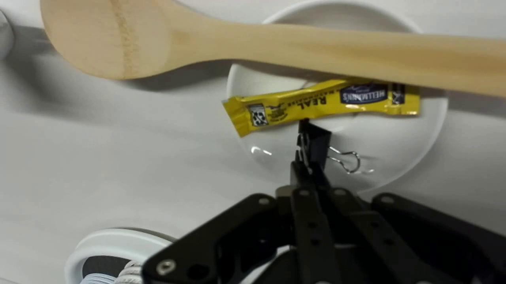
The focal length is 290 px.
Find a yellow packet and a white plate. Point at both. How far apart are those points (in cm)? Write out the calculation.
Yellow packet: pixel (324, 104), depth: about 16.7 cm
White plate: pixel (395, 143), depth: about 17.0 cm
Gap in the image plane: about 4.8 cm
Depth gap = 17.0 - 16.7 = 0.3 cm
Straight-line distance = sqrt(gap in the image plane^2 + depth gap^2) = sqrt(4.8^2 + 0.3^2) = 4.8 cm
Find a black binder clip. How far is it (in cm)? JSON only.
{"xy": [319, 143], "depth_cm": 16.4}
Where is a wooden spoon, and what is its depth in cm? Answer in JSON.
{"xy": [276, 41], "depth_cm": 14.5}
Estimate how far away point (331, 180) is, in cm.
18.6
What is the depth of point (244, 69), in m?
0.170
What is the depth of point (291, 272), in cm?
8.4
